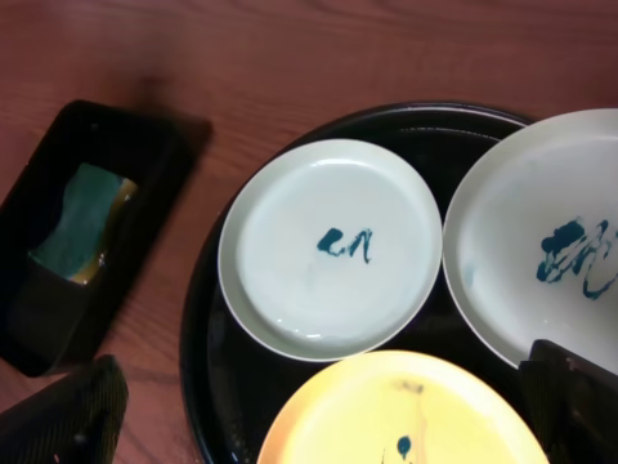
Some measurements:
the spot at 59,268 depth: 16 in
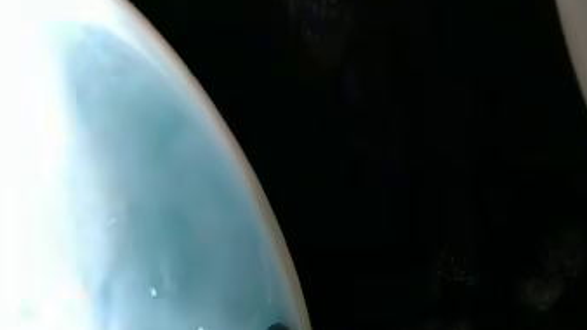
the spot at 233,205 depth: 4 in
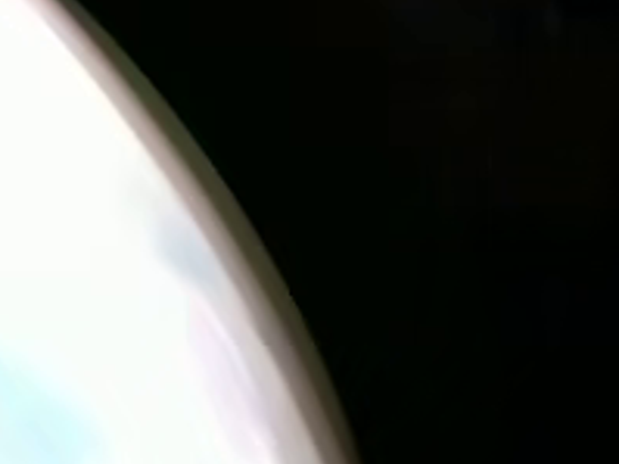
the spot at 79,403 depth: 4 in
